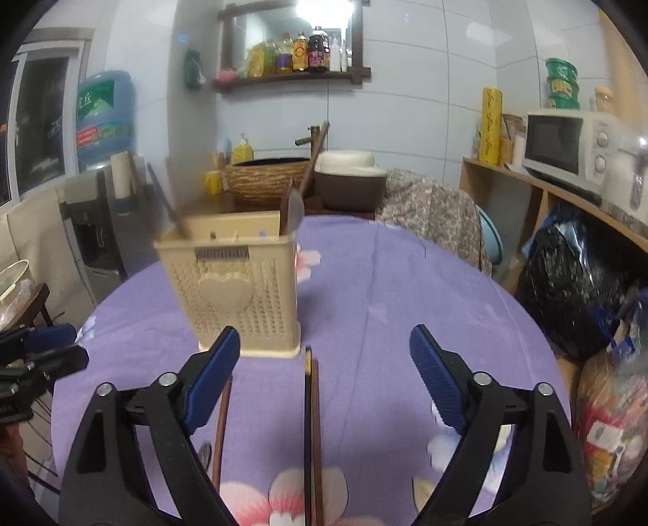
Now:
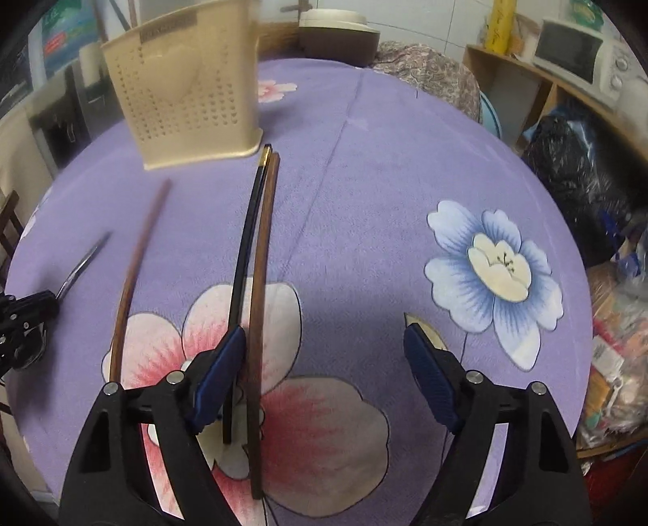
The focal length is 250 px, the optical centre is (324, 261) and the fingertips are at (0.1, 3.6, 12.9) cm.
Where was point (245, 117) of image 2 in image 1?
[290, 327]
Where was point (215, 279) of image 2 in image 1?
[287, 464]
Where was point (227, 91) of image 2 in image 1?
[277, 311]
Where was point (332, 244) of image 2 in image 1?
[366, 435]
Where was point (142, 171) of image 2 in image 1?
[198, 350]
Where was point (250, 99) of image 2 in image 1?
[294, 311]
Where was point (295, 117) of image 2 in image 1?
[325, 309]
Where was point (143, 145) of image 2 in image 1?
[200, 332]
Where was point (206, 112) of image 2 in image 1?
[258, 322]
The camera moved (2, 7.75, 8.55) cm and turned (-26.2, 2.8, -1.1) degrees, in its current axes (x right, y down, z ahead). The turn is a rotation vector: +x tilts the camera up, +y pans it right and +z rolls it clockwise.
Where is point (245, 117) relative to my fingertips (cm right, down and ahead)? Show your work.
Match in image 1: (290, 327)
Lens distortion: too large to triangulate
Estimated depth ≈ 18.6 cm
Right of the camera ≈ -7.0 cm
Down from the camera ≈ -12.6 cm
From the fingertips = (right, down, depth) - fingertips = (-7.0, -12.6, 18.6) - (0.1, 3.6, 12.9) = (-7.1, -16.2, 5.7) cm
Between the fingers? no
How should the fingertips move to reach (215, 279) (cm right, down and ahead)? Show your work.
Match in image 1: (287, 464)
Lens distortion: significant, but it mostly cancels in the depth
Corrected for the turn = (287, 464) rotated by (26.2, -2.8, 1.1) degrees = (281, 318)
Shift in x = 281 - 215 = 66 px
Pixels from centre = 281 - 324 = -43 px
Depth = (focal length · move right - pixels from centre · move ahead) / shift = (250 · 2 - (-43) · 8.55) / 66 = (500 - (-367.65)) / 66 = 867.65 / 66 = 13.1 cm
Right of the camera ≈ -6.2 cm
Down from the camera ≈ 1.1 cm
From the fingertips = (right, down, depth) - fingertips = (-6.2, 1.1, 13.1) - (0.1, 3.6, 12.9) = (-6.3, -2.5, 0.2) cm
Between the fingers? no
